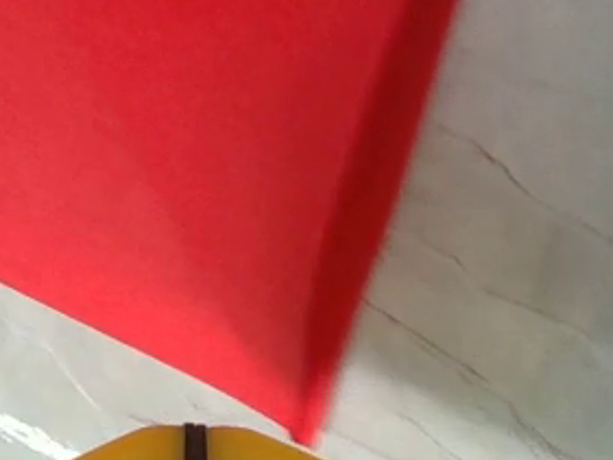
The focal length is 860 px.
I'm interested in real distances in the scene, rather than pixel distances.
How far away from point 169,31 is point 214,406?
0.174 ft

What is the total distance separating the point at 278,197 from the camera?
0.107 m

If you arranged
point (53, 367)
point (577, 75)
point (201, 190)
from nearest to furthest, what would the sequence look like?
point (577, 75) < point (201, 190) < point (53, 367)

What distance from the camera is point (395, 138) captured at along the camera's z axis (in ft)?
0.324

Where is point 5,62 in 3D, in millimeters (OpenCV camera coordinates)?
(-42, -23, 114)

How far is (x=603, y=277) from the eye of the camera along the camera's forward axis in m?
0.097

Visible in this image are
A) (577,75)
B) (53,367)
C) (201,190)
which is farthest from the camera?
(53,367)

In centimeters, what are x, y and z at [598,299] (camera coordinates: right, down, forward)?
(3.1, 0.7, 9.8)

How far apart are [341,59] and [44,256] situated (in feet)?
0.181

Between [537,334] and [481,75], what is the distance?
0.030m

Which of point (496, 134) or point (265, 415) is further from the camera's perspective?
point (265, 415)

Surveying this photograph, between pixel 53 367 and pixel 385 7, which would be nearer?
pixel 385 7

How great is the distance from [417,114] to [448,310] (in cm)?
2.4

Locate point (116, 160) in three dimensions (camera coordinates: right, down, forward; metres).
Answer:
(-0.026, -0.009, 0.113)

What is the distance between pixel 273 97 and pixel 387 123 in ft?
0.045

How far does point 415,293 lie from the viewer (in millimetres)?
105

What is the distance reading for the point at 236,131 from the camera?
0.105m

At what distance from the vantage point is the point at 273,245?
0.109 m

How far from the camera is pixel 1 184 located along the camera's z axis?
12.2 cm

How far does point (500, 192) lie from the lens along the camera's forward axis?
9.7 centimetres

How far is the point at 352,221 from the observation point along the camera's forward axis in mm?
105

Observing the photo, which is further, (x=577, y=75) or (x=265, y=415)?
(x=265, y=415)

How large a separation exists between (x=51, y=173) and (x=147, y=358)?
0.099 feet
